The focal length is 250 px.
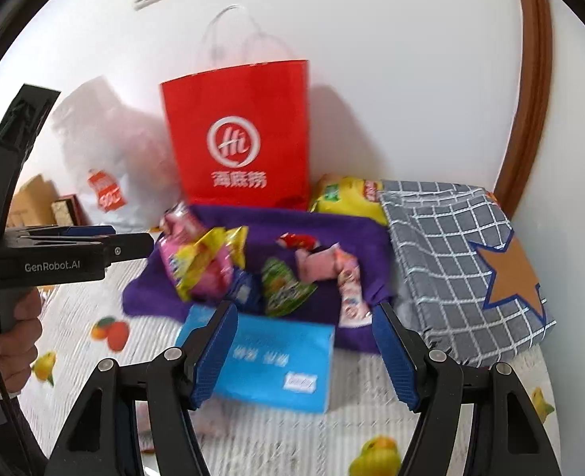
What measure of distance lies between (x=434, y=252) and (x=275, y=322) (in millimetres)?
258

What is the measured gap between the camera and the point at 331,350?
0.676 ft

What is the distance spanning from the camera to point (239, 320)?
22.9 centimetres

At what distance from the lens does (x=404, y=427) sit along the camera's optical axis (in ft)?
0.59

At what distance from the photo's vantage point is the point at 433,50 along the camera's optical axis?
0.29m

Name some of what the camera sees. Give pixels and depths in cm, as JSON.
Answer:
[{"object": "yellow chip bag", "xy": [347, 200], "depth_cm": 41.4}, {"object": "blue pack", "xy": [267, 362], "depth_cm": 19.6}, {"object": "star", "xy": [512, 274], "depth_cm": 27.1}]

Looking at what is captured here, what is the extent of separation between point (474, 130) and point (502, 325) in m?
0.39

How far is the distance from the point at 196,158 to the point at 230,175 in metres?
0.07

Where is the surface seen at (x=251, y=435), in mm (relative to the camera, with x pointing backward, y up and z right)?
(-186, -198, -44)

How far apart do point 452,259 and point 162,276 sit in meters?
0.43

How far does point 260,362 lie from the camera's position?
0.645 ft

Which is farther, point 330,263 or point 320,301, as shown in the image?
point 330,263

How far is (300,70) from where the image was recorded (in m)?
0.26

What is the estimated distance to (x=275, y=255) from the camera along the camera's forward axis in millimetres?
374

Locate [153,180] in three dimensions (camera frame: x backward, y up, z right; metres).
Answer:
(-0.390, 0.105, -0.256)

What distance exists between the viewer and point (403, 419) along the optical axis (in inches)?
7.32

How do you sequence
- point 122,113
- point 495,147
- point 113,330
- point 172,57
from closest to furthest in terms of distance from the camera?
point 113,330 < point 122,113 < point 172,57 < point 495,147

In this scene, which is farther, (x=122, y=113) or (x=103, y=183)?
(x=103, y=183)
